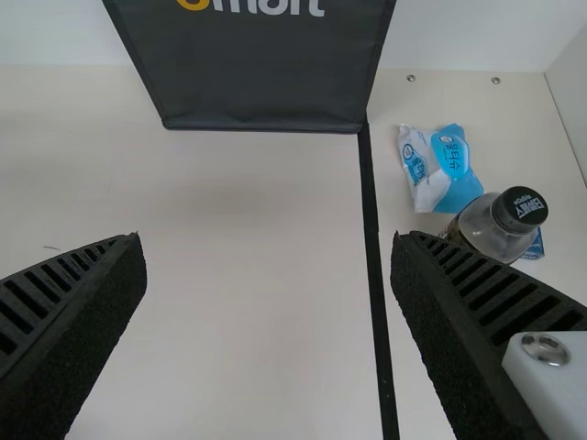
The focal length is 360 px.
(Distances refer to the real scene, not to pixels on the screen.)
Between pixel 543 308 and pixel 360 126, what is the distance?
1.574ft

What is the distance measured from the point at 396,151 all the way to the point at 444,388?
0.48 m

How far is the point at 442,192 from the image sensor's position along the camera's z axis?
17.68 inches

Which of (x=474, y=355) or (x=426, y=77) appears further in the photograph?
(x=426, y=77)

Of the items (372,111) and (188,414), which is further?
(372,111)

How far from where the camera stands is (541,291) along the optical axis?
7.9cm

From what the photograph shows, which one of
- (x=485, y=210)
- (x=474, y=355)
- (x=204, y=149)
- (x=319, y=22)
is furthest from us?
(x=204, y=149)

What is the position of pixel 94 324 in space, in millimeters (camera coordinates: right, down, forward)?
(-46, 24, 83)

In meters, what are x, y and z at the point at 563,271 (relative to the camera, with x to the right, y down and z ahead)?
(0.343, 0.066, 0.454)

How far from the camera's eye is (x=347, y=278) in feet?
1.46

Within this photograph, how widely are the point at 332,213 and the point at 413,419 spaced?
25.5 cm

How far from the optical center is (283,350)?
0.41 metres

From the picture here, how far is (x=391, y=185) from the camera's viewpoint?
0.50m

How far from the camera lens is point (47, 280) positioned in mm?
84

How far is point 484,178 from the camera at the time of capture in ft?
1.67

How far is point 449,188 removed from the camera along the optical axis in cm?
44.5

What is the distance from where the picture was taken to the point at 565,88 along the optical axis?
549 millimetres

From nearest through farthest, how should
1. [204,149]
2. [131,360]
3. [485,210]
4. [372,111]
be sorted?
[485,210], [131,360], [204,149], [372,111]

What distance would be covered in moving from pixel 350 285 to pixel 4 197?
1.562 ft

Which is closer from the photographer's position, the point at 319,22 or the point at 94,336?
the point at 94,336

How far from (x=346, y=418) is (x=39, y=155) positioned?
53.4 cm

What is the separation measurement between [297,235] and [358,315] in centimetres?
12.5

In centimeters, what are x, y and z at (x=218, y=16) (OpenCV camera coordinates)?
(-7.8, -21.0, 36.9)
